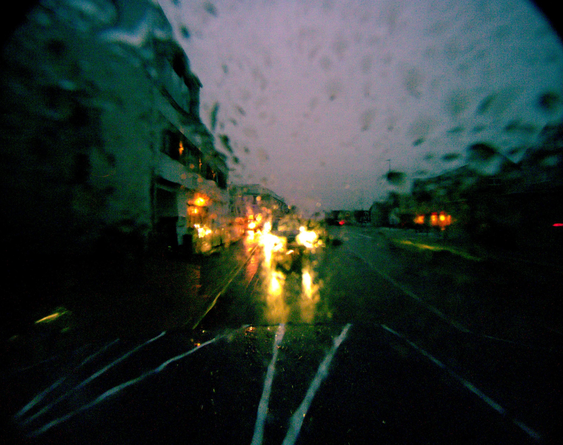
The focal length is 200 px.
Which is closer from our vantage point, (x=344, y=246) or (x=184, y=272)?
(x=184, y=272)

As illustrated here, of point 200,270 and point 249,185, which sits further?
point 249,185

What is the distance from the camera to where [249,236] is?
67.4 feet

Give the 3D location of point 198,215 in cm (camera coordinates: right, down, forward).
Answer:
(-576, -61, 1361)

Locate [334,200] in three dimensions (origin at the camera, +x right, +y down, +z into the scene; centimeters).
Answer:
(348, -162, 1314)

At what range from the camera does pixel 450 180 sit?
38.3m

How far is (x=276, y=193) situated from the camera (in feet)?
232

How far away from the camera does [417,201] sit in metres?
46.3

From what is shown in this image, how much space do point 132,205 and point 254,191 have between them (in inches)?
2045

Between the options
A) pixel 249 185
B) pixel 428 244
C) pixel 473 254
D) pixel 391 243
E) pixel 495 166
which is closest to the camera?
pixel 473 254

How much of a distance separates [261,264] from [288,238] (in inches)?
63.9

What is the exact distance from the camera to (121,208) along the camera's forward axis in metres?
7.64

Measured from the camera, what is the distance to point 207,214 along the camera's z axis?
15589 millimetres

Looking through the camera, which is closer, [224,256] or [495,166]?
[224,256]

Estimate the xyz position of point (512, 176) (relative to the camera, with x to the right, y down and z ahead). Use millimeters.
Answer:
(37092, -7805, 31902)

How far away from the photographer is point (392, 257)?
834 cm

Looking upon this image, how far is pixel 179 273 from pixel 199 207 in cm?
782

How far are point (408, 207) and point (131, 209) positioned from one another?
58.3 m

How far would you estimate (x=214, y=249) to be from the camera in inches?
388

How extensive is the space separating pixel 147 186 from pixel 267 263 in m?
5.65

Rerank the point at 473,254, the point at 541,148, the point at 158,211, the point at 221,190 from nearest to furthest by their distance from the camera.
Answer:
the point at 541,148 < the point at 473,254 < the point at 158,211 < the point at 221,190

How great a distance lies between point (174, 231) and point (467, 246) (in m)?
15.0

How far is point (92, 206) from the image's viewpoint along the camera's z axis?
7.73m
